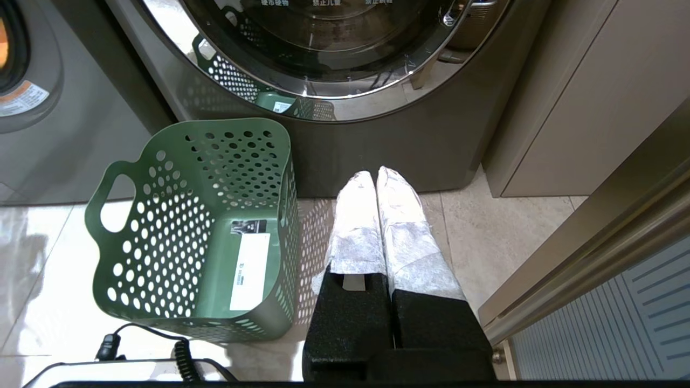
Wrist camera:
As far as I can tell, the basket seen at (162, 231) is 67.6 cm from the camera.
Measured in 3D, the distance from the basket seen at (162, 231) to the spot at (536, 175) is 82.2 cm.
The distance from the camera to the spot at (536, 175) is 81.3 cm.
The distance between the lens and the spot at (340, 60) is 58.6 cm.
